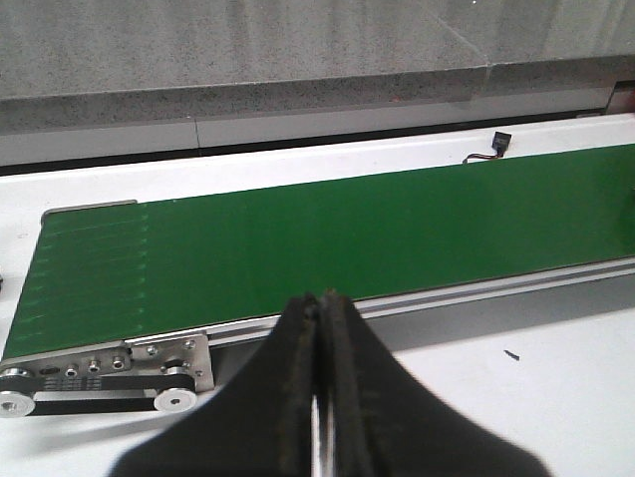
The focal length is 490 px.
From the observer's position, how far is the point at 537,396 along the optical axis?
15.11 inches

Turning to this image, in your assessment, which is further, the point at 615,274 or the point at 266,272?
the point at 615,274

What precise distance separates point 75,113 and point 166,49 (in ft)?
0.51

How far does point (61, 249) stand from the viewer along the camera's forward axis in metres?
0.39

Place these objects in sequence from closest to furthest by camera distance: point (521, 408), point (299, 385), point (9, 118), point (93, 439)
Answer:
point (299, 385) → point (93, 439) → point (521, 408) → point (9, 118)

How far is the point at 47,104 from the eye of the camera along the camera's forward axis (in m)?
0.53

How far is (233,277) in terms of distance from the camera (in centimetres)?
37.2

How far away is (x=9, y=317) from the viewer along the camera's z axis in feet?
1.41

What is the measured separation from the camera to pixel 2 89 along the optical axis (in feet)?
1.75

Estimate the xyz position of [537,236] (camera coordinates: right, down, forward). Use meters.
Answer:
(0.184, -0.002, 0.411)

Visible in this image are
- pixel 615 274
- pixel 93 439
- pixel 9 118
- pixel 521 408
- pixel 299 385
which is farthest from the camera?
pixel 9 118

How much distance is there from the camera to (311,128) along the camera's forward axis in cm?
63.6

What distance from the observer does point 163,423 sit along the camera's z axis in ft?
1.19

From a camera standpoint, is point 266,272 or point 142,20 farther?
point 142,20

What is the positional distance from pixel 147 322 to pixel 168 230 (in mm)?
96

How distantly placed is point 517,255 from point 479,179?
0.341 feet

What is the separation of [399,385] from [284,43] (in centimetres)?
65.6

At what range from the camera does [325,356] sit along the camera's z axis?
97mm

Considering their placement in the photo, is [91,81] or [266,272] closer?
[266,272]

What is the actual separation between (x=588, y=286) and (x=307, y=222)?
27.4 cm

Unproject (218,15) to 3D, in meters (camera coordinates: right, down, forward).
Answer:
(-0.152, -0.342, 0.741)

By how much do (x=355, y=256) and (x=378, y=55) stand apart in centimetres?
35.4

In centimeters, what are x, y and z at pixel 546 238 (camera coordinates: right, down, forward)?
(19.1, 0.0, 40.9)
